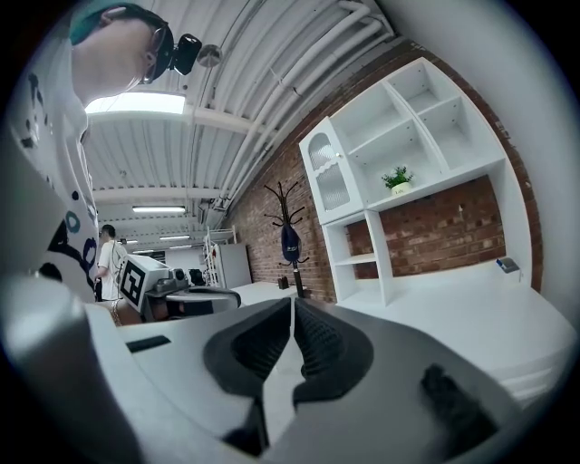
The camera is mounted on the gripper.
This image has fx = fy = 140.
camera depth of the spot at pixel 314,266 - 53.0 in
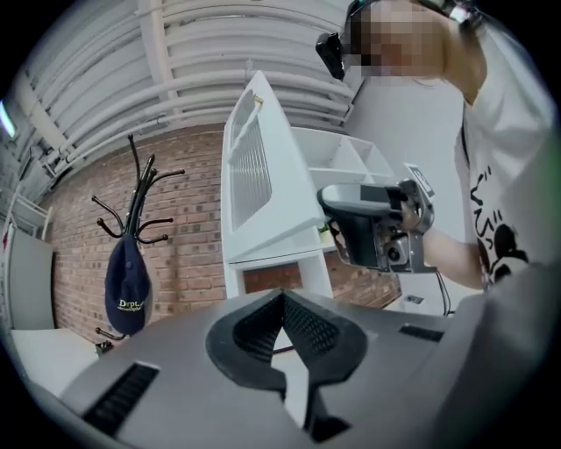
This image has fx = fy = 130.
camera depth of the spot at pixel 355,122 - 46.9 in
